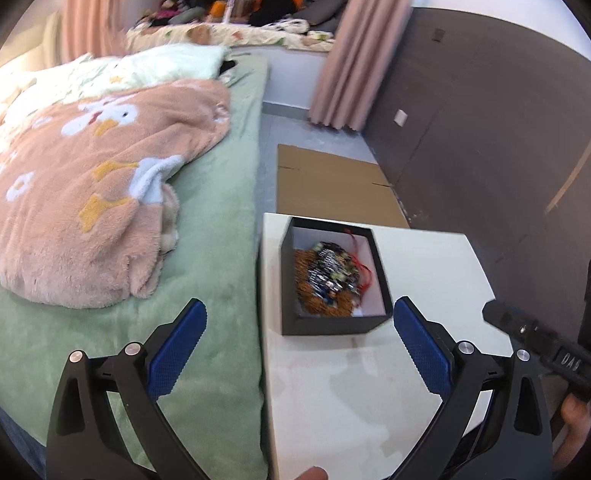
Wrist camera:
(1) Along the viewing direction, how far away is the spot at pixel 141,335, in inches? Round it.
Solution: approximately 8 in
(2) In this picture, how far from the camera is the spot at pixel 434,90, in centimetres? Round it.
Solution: approximately 89 cm
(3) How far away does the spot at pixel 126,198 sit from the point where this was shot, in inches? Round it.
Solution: approximately 8 in
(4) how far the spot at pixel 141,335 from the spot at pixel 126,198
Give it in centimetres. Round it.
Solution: approximately 15 cm
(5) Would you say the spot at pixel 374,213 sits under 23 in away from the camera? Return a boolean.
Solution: false
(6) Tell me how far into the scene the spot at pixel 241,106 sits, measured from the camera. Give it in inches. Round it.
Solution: approximately 22 in
